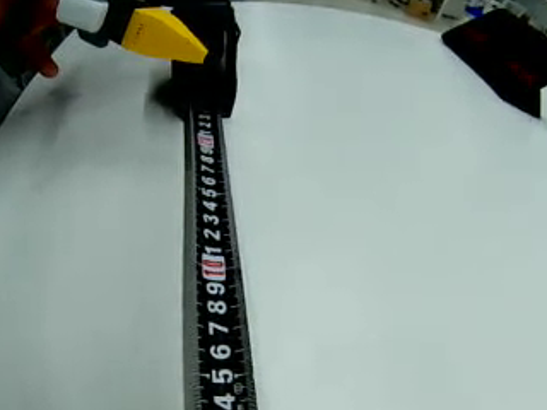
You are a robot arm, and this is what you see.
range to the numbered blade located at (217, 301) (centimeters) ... 14
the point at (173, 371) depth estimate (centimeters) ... 13
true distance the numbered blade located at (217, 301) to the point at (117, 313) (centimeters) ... 5
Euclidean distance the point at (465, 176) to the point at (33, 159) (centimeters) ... 32
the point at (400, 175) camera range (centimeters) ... 24
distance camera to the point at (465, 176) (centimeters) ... 25
